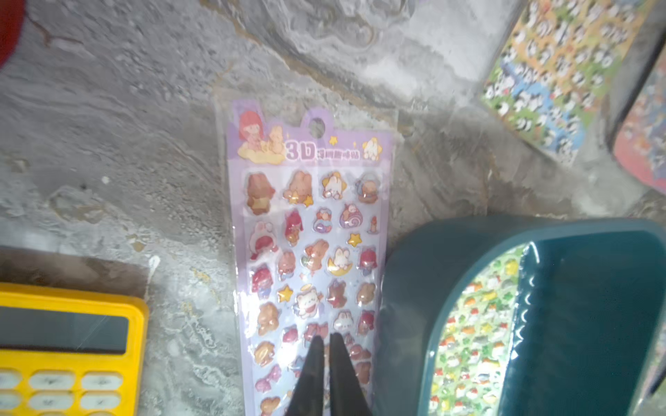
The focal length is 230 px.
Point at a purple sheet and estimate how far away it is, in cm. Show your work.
Position in the image: (309, 233)
Endpoints: (234, 258), (385, 258)
Size in the image = 385 - 234 = 151 px
Physical size: about 9.5 cm
Depth = focal length * physical size / size in the image = 230 * 9.5 / 151 = 14.5 cm
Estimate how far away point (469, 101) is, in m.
0.15
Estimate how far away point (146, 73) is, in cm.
10.7
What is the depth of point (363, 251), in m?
0.15
